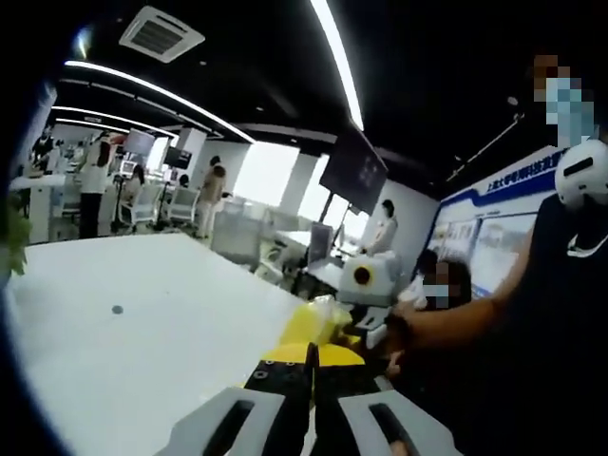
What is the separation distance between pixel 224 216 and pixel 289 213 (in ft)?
11.46

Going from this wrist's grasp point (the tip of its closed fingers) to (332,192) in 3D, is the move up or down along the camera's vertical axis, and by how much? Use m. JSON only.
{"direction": "up", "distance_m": 0.296}

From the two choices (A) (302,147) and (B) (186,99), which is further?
(A) (302,147)

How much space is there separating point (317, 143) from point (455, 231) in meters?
3.65

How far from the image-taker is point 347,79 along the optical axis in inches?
55.54

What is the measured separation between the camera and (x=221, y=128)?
4.71 meters

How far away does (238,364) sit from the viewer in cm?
41.5

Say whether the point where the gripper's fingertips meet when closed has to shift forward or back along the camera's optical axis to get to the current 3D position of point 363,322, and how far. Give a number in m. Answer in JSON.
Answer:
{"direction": "forward", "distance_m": 0.133}

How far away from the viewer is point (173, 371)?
29.1cm

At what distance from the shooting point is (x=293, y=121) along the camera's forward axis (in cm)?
365.1

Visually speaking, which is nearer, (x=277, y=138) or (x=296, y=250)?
(x=296, y=250)

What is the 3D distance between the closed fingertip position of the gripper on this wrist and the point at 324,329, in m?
0.01

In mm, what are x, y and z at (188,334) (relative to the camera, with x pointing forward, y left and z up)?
(424, 337, -237)

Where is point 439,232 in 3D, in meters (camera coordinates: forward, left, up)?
(3.301, -2.374, 0.265)

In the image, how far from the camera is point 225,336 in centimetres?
49.1

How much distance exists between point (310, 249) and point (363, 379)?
3.083 feet

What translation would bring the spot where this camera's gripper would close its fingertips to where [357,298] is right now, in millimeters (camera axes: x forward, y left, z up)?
(134, -60, -20)

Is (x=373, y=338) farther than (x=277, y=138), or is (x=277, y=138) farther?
(x=277, y=138)

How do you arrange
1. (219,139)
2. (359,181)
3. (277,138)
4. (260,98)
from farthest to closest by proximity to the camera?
(219,139)
(277,138)
(260,98)
(359,181)

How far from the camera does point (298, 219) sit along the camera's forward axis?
174.51 inches

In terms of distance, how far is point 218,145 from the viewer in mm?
5180

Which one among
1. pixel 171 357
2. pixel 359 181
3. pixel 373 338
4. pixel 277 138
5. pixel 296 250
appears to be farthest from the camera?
pixel 277 138

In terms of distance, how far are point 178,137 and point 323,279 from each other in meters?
6.37

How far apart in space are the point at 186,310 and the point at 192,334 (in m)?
0.11

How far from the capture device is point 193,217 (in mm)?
2763

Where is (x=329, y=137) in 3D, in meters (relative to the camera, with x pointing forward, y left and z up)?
(3.808, -0.309, 2.301)

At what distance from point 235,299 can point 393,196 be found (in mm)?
4317
